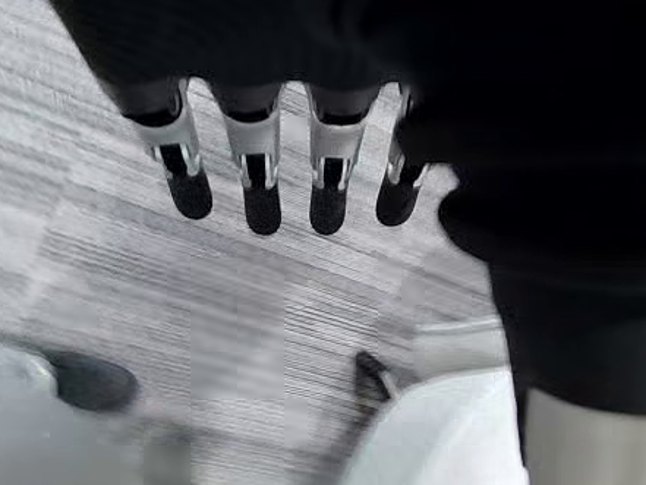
How far back from the lens is the surface at (x=129, y=200), in centimetres? No need to be exact.
Answer:
I'd say 54 cm.
How far back from the lens is the surface at (x=303, y=282), in centimetres? No need to be exact.
Answer:
I'd say 60 cm.
How far back from the lens is the surface at (x=216, y=179), in centimetres? No need to be exact.
Answer:
I'd say 58 cm.
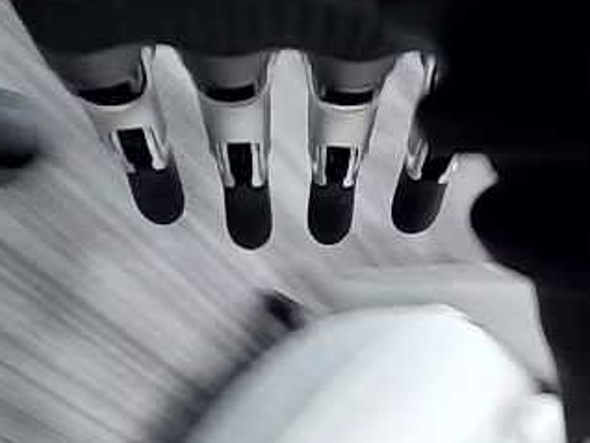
How far back from the lens is the surface at (x=123, y=52), in centimetres? No need to be exact.
Answer:
I'd say 10 cm.
How far back from the lens is the surface at (x=264, y=267), in centimetres? No need to be exact.
Answer:
I'd say 74 cm.
How far back from the lens is the surface at (x=4, y=364), in centimetres? No need to be exact.
Answer:
I'd say 56 cm.
